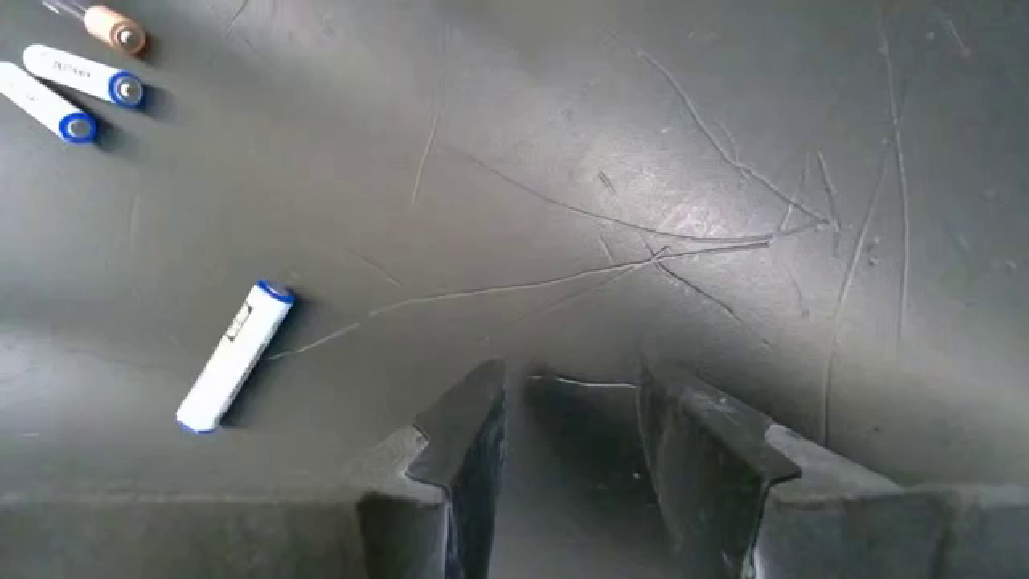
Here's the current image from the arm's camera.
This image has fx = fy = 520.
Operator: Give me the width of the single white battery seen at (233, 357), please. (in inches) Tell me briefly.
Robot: Close to 0.4 in.
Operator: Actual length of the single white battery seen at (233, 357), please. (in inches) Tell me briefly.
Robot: 1.7 in.
